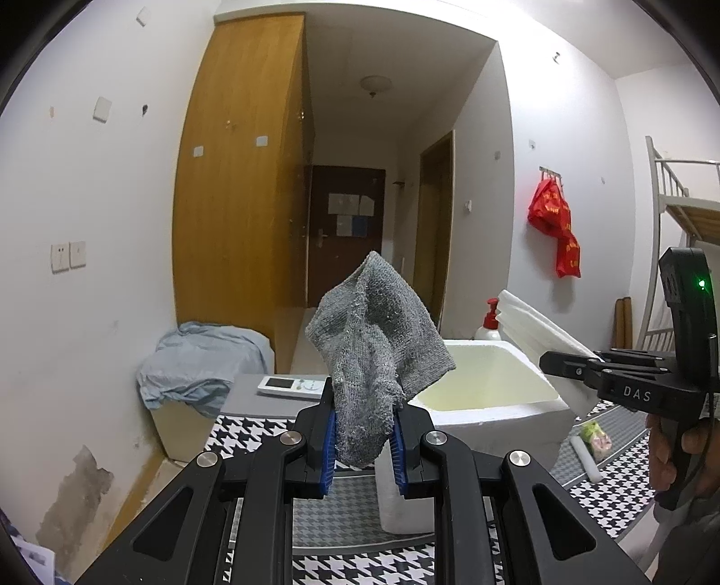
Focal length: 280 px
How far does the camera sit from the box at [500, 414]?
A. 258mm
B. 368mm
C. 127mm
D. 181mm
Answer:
D
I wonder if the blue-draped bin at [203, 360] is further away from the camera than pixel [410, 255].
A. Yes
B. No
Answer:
B
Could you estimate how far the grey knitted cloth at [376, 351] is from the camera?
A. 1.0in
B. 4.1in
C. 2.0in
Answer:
B
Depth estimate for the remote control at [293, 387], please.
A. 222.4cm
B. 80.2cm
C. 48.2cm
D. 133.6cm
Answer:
C
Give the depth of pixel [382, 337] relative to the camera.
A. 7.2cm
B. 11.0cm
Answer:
B
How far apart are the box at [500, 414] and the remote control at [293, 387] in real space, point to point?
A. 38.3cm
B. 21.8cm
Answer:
A
